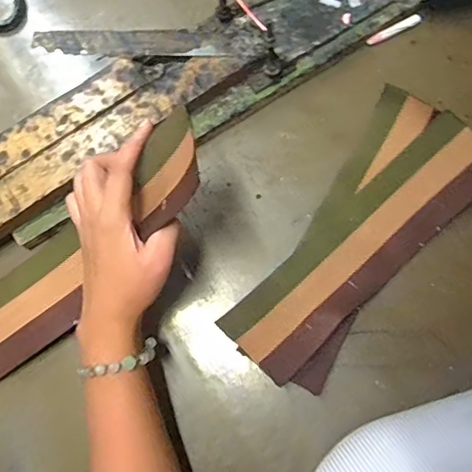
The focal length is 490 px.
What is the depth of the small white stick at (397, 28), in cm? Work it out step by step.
Edge pixels: (366, 43), (421, 17)
Real span ~ 6.3 cm
Span in pixels = sqrt((421 - 366)**2 + (43 - 17)**2) = 61 px
Depth = focal length * real span / span in pixels = 490 * 6.3 / 61 = 50.6 cm
